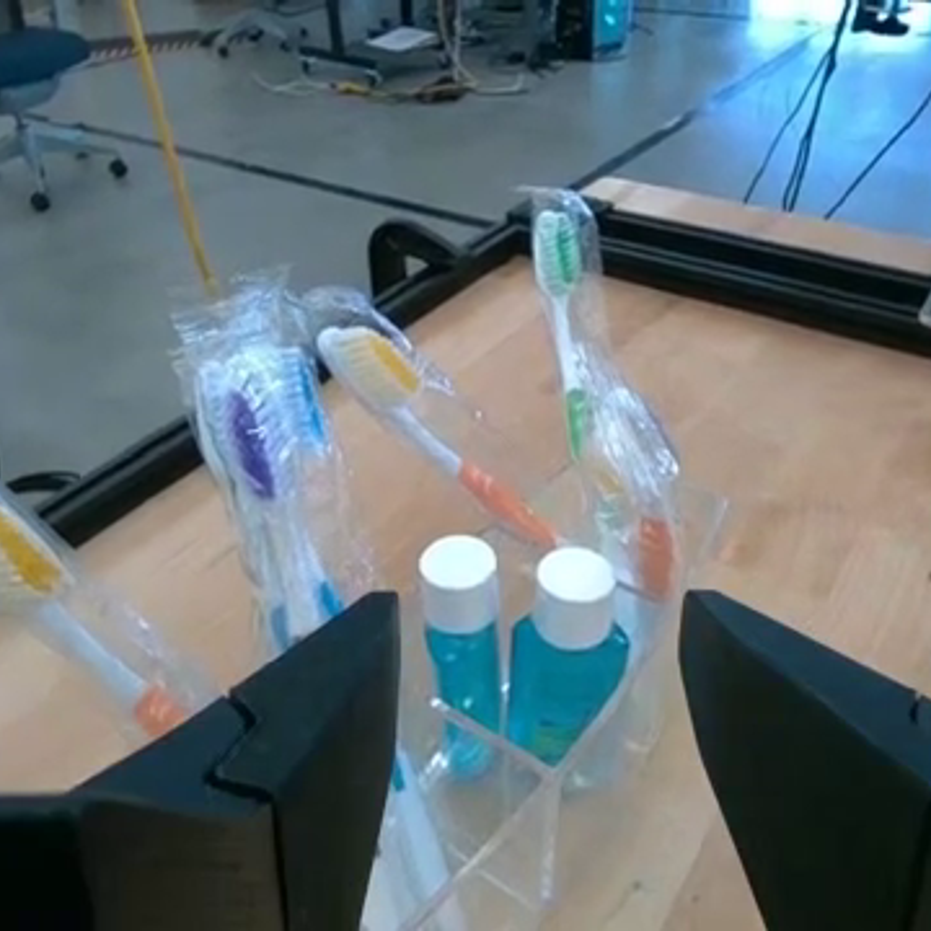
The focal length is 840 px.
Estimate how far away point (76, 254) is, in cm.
275.1
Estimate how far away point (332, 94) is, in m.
4.053
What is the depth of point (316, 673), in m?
0.080
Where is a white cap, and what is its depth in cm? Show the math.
Position in the image: (461, 559)
Opposite edges: (459, 536), (459, 632)
Size in pixels = 632 − 536 = 96 px
Real size ≈ 2.8 cm
Distance = focal length × real size / size in pixels = 840 × 2.8 / 96 = 24.5 cm
